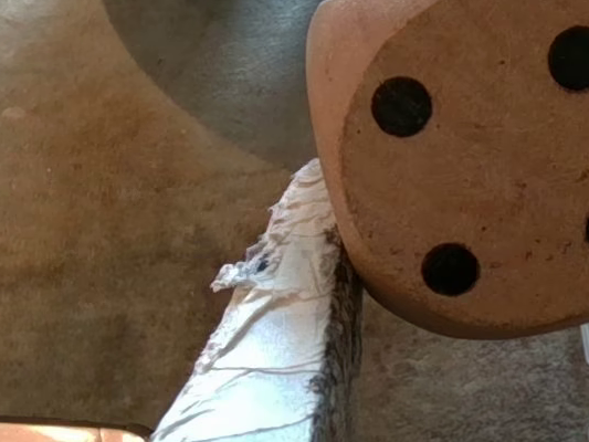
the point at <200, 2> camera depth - 102.1 centimeters
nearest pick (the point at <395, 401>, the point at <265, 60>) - the point at <395, 401>
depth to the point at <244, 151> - 89.9 centimeters
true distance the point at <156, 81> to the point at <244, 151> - 16.6 centimeters
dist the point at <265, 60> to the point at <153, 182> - 21.3 centimeters
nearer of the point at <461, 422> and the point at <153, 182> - the point at <461, 422>
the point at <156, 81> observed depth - 97.3 centimeters
